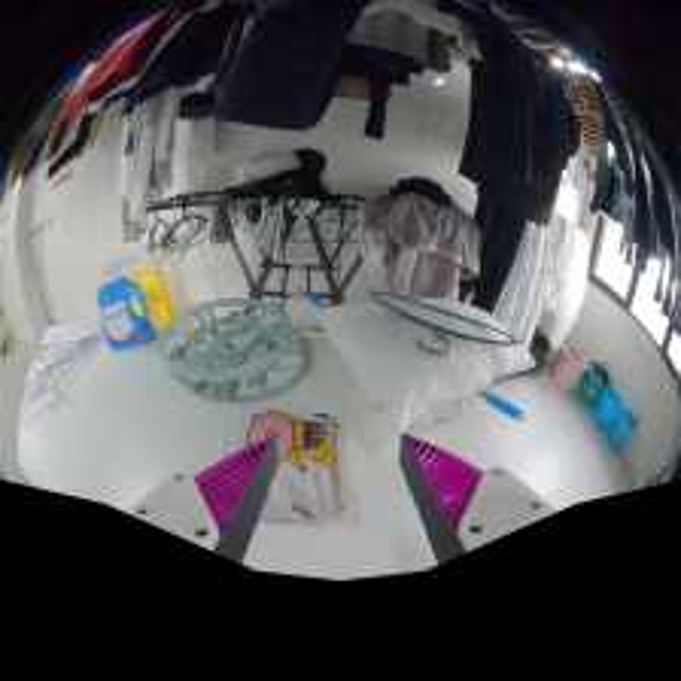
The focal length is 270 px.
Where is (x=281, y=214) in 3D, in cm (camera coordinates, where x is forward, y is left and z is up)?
(95.8, 23.7, 49.7)

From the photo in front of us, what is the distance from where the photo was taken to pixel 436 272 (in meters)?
1.123

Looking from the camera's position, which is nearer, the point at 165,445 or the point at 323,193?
the point at 165,445

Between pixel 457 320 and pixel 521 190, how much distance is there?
0.810 meters

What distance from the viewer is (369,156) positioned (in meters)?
1.334

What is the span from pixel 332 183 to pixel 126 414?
1275 mm

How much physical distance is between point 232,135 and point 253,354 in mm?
1384

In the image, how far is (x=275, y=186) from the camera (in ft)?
3.259

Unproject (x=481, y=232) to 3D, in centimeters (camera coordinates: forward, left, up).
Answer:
(112.0, -70.6, 53.6)

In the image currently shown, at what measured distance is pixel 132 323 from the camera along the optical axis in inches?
20.73

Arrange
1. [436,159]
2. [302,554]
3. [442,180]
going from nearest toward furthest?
[302,554]
[436,159]
[442,180]

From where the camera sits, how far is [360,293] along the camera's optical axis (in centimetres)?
178.7

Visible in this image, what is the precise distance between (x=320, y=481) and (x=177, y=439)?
0.256 m

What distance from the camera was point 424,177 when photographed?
1128 millimetres

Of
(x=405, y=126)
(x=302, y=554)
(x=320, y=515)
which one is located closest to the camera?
(x=302, y=554)

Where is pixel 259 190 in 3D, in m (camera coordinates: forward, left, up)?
(1.038, 0.370, 0.683)

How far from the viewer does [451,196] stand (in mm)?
1542

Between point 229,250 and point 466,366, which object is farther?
point 229,250

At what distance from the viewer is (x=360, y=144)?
1.280m

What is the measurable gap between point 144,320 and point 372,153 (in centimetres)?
150.6

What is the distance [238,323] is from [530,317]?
180.6 centimetres

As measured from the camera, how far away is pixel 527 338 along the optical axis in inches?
63.28
